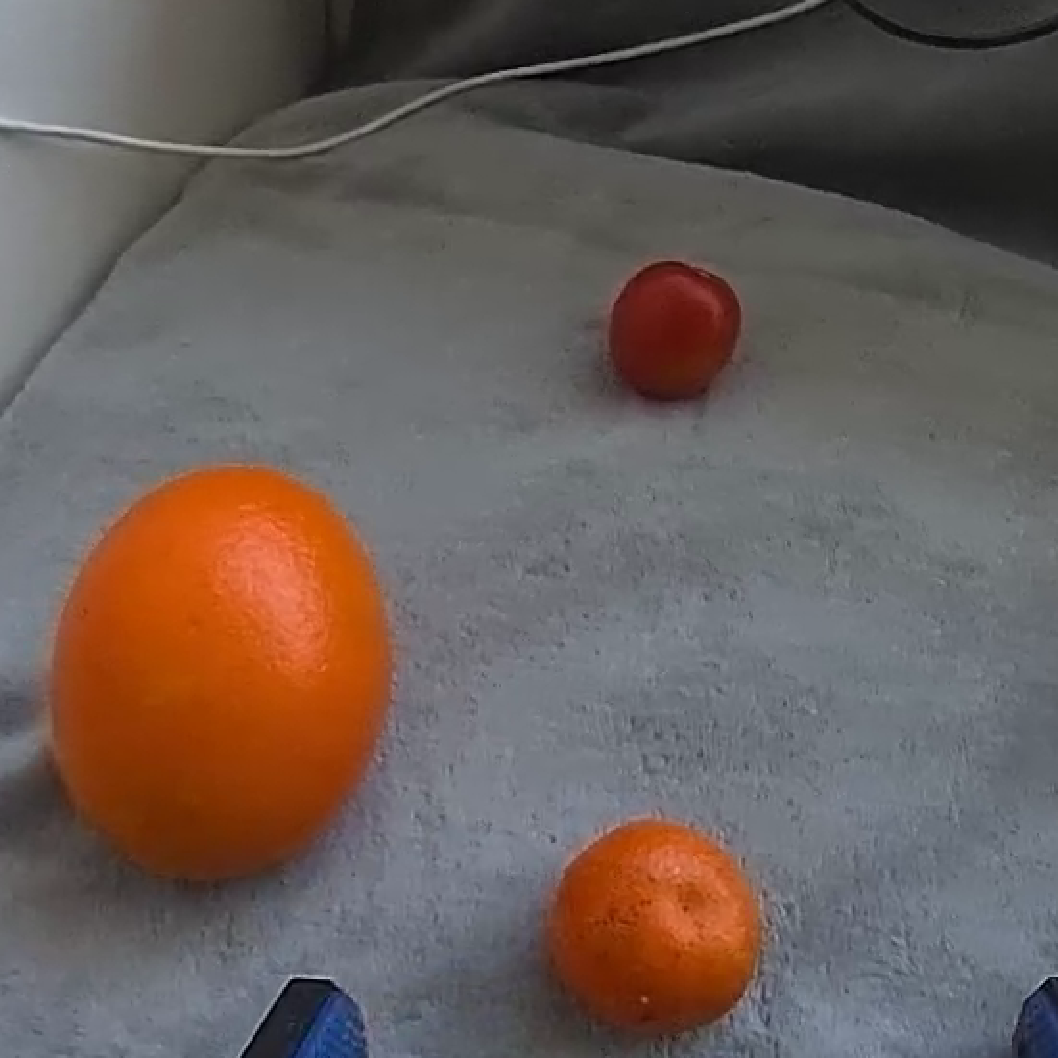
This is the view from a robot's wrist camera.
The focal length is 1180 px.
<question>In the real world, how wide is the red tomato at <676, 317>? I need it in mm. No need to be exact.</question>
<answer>around 31 millimetres</answer>
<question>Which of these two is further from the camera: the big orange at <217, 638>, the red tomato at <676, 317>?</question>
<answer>the red tomato</answer>
